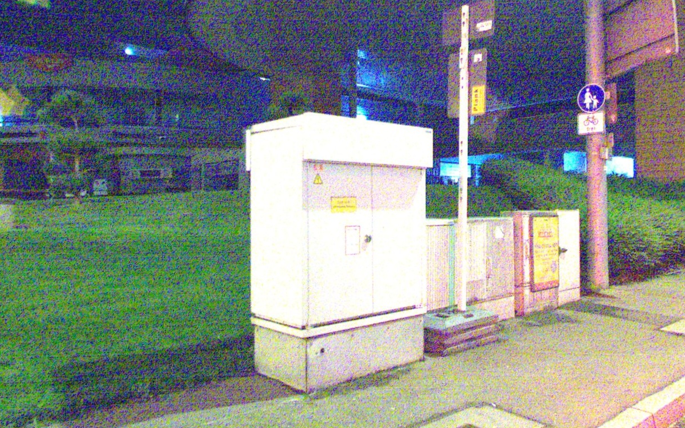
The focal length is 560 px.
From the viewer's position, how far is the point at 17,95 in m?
54.5

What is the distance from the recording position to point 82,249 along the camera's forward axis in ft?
22.0

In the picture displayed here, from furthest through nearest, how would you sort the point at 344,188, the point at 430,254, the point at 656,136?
the point at 656,136 > the point at 430,254 > the point at 344,188

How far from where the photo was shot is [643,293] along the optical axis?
7.62 m

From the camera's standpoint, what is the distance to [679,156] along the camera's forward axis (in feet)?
79.2

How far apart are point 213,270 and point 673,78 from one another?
24805mm

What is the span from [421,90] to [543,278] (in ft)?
151

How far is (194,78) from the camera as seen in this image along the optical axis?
51.0 meters

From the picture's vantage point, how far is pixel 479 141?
49.4 m

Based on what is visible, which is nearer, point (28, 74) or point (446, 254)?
point (446, 254)

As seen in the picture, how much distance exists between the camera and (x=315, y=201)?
396cm

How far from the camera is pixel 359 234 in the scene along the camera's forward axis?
4.25m

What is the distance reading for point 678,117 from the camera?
24136mm

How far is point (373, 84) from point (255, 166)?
150ft

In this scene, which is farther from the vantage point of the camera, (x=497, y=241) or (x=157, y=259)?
(x=157, y=259)

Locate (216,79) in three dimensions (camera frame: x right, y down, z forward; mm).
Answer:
(-11692, -12068, 52199)

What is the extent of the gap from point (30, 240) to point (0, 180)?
59789mm

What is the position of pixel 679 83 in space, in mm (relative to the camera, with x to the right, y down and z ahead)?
(15059, -5583, 24086)

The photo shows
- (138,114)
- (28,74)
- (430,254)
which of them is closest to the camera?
(430,254)

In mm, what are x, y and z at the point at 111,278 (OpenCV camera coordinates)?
(-2419, 649, 5982)

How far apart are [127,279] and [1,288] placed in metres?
1.14

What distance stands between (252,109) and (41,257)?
163 feet

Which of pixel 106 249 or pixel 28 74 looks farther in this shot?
pixel 28 74
